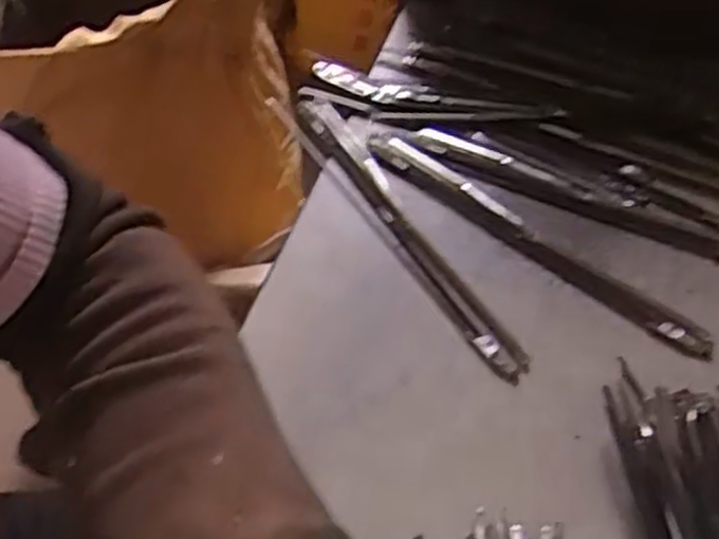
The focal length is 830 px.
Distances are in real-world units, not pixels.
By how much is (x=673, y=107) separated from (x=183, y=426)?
12.49 inches

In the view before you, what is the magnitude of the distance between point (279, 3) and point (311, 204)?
1.152 metres

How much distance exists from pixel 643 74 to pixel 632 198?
0.255 ft

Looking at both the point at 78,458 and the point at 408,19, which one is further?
the point at 408,19

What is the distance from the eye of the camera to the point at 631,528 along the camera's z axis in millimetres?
295

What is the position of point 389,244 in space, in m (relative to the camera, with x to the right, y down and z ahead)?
(0.014, -0.012, 0.394)

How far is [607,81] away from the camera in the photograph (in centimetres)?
44.3

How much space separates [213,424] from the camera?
0.232 metres

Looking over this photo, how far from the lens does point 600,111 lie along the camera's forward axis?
0.433m

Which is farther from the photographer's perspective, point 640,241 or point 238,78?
point 238,78

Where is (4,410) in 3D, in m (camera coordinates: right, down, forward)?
(-0.466, 0.186, 1.120)

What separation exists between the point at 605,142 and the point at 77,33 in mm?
368

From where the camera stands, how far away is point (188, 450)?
224 mm

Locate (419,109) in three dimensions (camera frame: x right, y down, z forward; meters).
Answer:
(0.032, -0.085, 0.442)

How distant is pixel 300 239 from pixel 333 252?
17mm

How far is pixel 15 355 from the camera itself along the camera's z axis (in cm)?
28.0

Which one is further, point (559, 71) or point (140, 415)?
point (559, 71)

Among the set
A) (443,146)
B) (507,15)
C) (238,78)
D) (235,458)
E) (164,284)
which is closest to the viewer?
(235,458)

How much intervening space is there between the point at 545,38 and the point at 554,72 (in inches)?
1.04

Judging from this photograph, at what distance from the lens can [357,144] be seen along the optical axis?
43.0 cm

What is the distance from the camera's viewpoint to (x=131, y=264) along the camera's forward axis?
0.253 metres

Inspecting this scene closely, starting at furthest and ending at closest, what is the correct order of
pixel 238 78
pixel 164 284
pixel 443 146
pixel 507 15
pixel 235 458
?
pixel 238 78 → pixel 507 15 → pixel 443 146 → pixel 164 284 → pixel 235 458

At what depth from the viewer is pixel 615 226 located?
401 millimetres
